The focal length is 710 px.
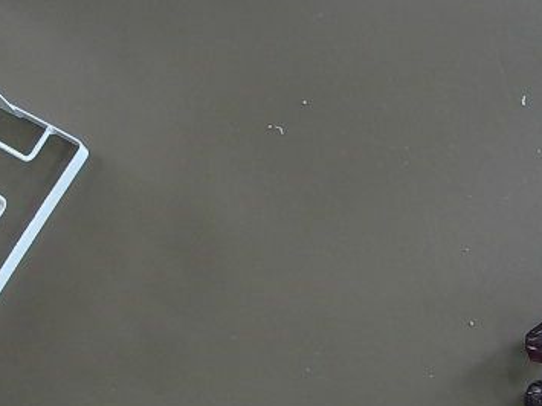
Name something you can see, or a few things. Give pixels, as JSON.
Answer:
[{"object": "wire cup rack", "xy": [32, 237]}]

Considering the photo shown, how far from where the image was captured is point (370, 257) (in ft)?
1.469

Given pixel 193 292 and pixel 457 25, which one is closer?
pixel 193 292

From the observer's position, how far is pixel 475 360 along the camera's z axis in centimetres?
42.7

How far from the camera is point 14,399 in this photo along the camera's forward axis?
0.433 metres

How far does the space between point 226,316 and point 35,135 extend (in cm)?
17.8

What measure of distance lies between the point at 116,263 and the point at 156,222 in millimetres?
36

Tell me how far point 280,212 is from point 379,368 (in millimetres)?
116

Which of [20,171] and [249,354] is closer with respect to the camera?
[249,354]

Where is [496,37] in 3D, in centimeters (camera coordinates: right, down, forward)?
(15.6, -11.4, 48.7)

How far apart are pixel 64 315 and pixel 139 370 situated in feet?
0.194

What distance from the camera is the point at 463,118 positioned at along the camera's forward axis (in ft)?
1.546

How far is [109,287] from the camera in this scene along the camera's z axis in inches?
17.72

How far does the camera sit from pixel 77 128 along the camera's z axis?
0.482 m

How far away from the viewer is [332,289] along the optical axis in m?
0.443

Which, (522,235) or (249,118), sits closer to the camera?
(522,235)

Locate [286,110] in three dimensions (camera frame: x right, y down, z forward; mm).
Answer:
(10, -62, 479)

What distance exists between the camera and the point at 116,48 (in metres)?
0.498
